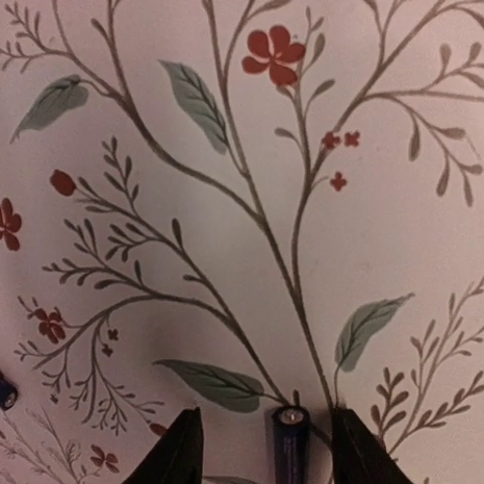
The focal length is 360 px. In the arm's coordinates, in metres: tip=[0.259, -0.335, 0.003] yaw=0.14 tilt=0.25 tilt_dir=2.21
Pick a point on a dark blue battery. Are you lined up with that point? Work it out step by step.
Dark blue battery: pixel (291, 421)
Where the gripper would land: (269, 422)
Error right in the image ≈ 0.006 m
Error up in the image ≈ 0.001 m
Image right, in the arm's axes = (cos(yaw), sin(yaw)) = (cos(0.14), sin(0.14)) = (0.990, 0.140)
Image up, in the arm's axes = (-sin(yaw), cos(yaw)) = (-0.140, 0.990)
Move = error right × image right + error up × image up = 0.006 × (0.990, 0.140) + 0.001 × (-0.140, 0.990) = (0.006, 0.002) m
Target = tip + move = (0.259, -0.335) + (0.006, 0.002) = (0.265, -0.333) m
Distance to move = √(0.006² + 0.002²) = 0.006 m
Lined up (within 0.02 m)? 0.006 < 0.02, so yes
